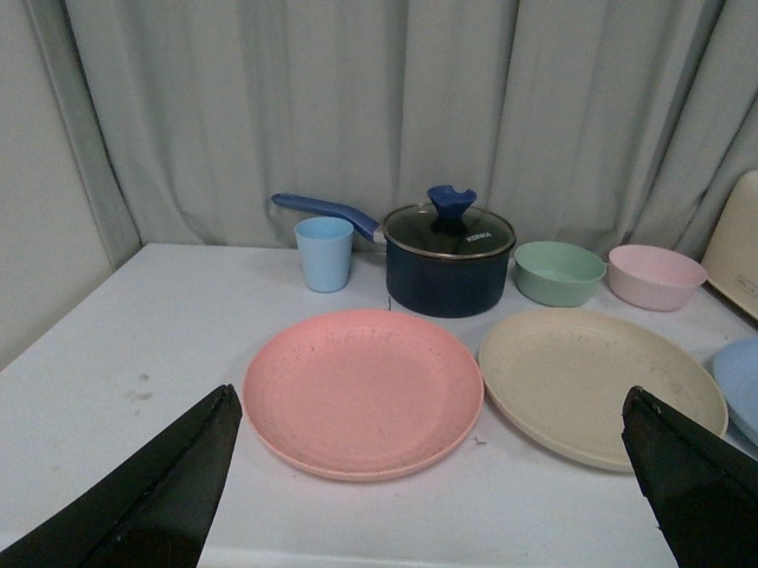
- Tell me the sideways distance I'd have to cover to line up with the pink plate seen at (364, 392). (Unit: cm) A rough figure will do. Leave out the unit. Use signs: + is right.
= -2
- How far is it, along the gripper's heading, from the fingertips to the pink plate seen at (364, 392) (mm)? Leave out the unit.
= 280
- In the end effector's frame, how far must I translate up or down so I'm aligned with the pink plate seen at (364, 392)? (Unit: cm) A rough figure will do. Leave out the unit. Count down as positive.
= 25
